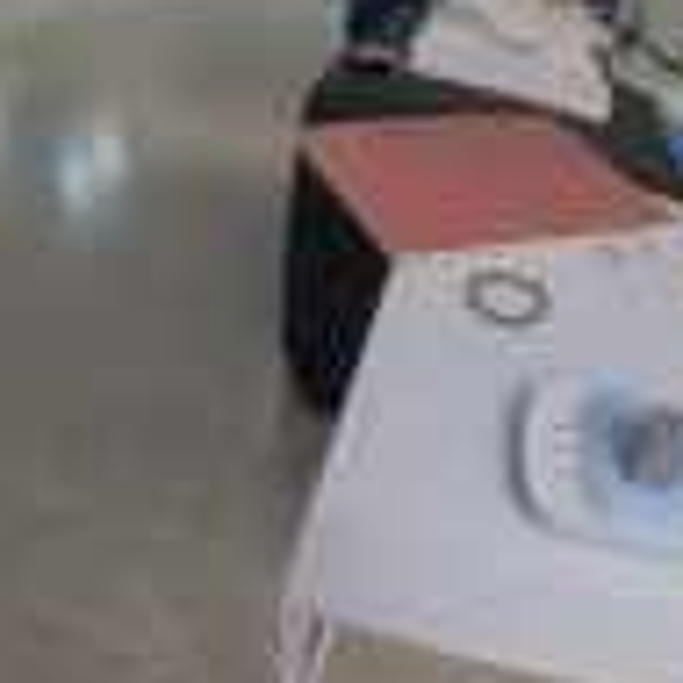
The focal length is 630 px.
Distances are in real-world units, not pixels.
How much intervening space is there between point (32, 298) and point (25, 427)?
476mm

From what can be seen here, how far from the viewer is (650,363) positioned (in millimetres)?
491

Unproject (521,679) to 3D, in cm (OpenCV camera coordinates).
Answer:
(35.2, 62.4, 103.4)

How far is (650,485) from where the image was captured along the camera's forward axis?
0.348m

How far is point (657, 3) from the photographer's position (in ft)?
9.495

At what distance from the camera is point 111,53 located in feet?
10.489

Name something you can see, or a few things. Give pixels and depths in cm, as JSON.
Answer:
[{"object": "white table", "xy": [442, 600], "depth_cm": 32.6}, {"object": "dark red tabletop", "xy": [420, 183], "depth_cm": 63.5}]

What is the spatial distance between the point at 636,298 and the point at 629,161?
0.405 meters

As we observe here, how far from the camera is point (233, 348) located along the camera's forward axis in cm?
156.4

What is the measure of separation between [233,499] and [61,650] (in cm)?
47.4

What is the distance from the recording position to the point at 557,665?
30.0cm

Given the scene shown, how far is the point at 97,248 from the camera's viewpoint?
5.976ft

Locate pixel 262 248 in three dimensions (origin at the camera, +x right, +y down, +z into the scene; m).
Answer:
(-0.232, -0.286, 1.867)

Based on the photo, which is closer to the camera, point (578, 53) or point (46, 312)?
point (578, 53)

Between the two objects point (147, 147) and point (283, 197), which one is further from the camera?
point (147, 147)

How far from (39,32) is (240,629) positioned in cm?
432.4

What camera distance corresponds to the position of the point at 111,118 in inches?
99.17
